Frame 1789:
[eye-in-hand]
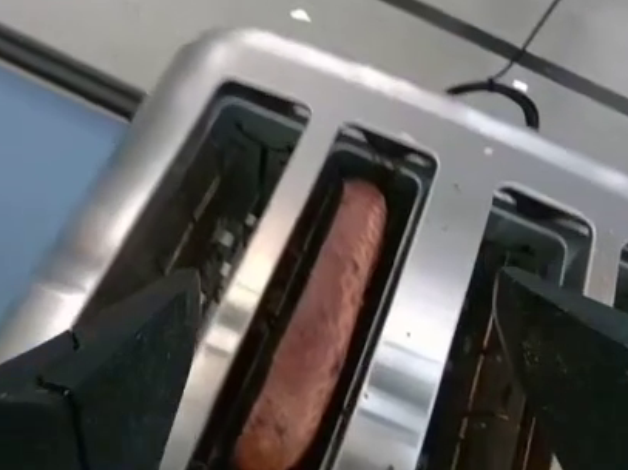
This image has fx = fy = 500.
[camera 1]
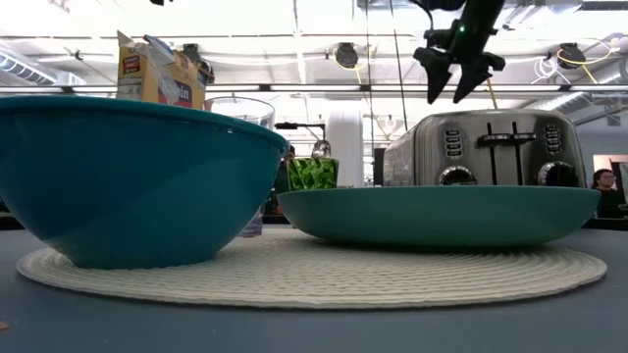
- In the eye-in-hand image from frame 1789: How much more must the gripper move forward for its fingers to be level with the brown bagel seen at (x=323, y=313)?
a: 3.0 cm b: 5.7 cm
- a: 3.0 cm
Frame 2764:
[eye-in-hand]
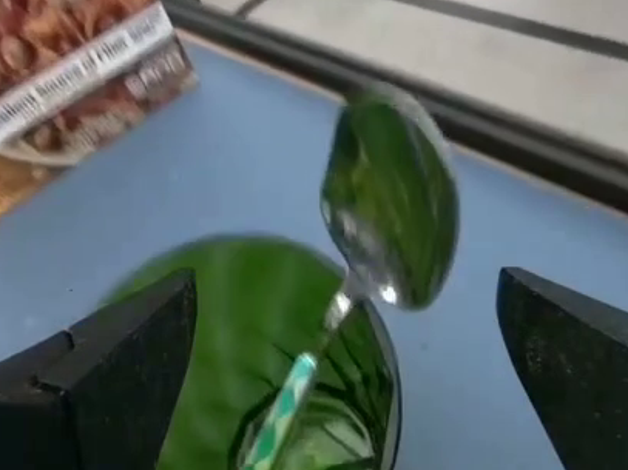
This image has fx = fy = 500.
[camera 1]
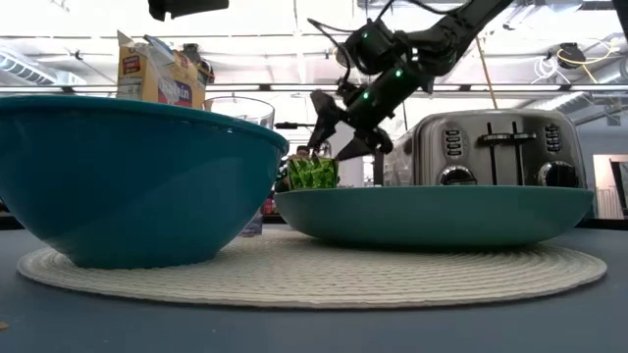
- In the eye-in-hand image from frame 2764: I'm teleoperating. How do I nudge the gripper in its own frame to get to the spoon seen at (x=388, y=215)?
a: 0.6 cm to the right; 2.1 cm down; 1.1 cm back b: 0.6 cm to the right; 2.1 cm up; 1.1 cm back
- b: 0.6 cm to the right; 2.1 cm up; 1.1 cm back
